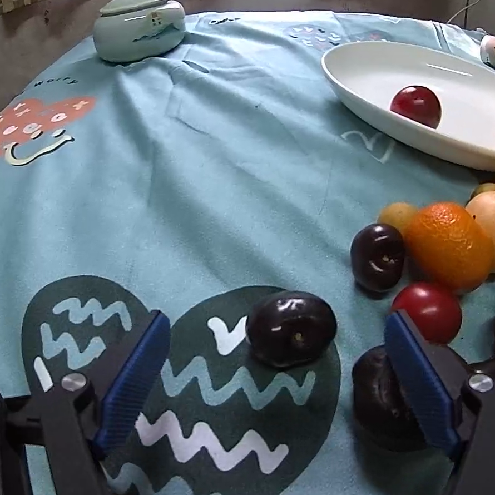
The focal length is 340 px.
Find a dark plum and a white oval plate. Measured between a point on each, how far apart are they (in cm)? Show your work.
Dark plum: pixel (291, 328), depth ≈ 12.4 cm
White oval plate: pixel (365, 72), depth ≈ 34.0 cm
Gap in the image plane ≈ 22.3 cm
Depth gap = 34.0 - 12.4 = 21.6 cm
Straight-line distance = sqrt(gap in the image plane^2 + depth gap^2) = sqrt(22.3^2 + 21.6^2) = 31.0 cm
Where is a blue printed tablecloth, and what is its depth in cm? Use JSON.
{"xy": [193, 181], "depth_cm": 21.4}
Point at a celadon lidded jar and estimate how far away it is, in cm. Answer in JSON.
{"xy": [140, 25], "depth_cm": 36.3}
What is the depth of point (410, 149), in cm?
24.3
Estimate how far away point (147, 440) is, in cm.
10.2
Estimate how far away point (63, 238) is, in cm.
17.4
